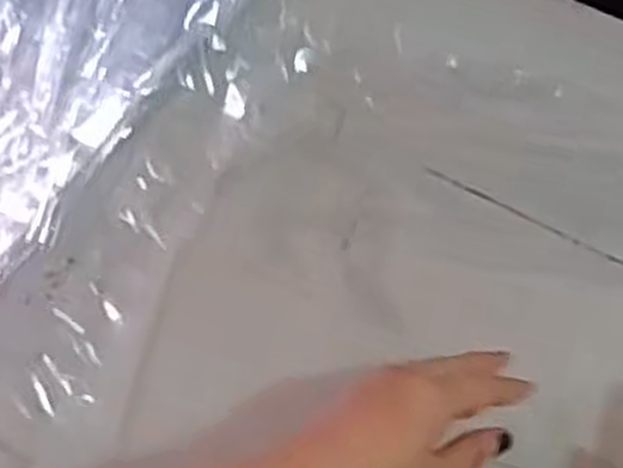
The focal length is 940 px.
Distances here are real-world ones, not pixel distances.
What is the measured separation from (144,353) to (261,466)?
0.592ft

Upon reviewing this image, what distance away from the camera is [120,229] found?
1.916ft

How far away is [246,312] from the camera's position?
553 mm

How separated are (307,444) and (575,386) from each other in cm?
18.1

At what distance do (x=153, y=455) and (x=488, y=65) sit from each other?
1.005 ft

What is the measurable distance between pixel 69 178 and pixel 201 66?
0.105 meters

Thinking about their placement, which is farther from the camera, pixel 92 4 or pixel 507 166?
pixel 92 4

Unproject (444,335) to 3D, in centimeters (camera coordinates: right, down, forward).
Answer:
(7.5, 5.8, 53.0)

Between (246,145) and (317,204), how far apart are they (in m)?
0.058

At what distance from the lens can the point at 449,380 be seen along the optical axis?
0.421 meters

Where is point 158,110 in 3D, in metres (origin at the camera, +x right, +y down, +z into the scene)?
(-0.091, -0.073, 0.610)

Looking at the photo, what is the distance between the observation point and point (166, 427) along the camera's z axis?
533 millimetres

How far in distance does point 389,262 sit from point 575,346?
12.0 cm

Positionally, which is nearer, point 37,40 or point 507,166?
point 507,166

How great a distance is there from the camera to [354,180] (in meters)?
0.580

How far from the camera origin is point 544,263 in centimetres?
54.1

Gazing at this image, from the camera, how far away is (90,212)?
0.589 metres

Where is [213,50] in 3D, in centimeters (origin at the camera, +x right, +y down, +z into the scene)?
(-5.8, -11.2, 61.7)

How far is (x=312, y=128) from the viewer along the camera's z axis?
59.3 cm

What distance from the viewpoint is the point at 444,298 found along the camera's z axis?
21.31 inches
